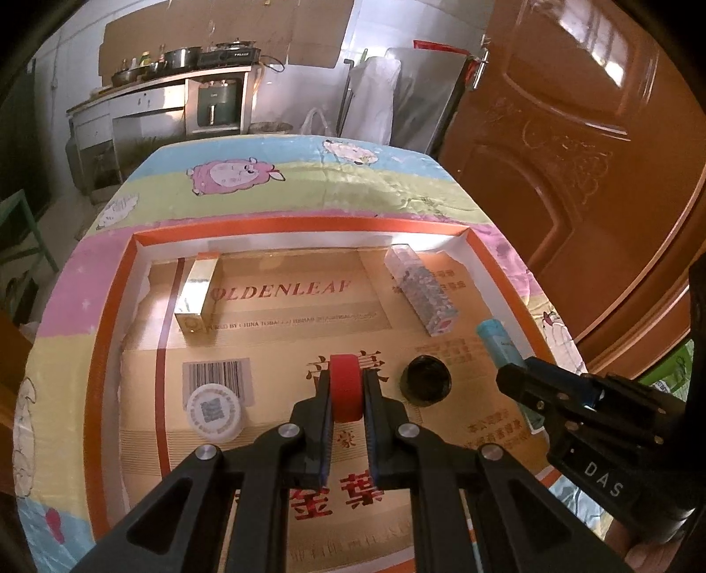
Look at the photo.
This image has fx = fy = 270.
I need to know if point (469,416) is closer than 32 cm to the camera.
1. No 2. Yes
2
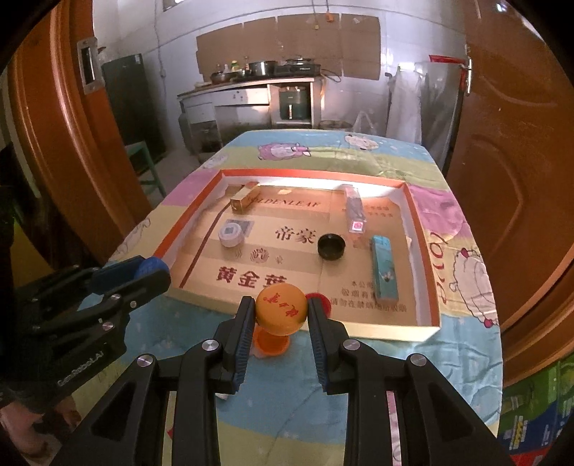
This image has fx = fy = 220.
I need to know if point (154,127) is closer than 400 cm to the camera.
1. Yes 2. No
1
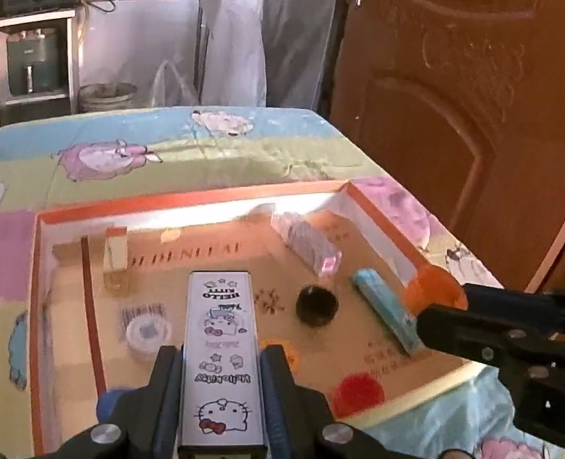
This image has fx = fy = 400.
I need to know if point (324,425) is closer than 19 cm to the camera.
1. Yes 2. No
1
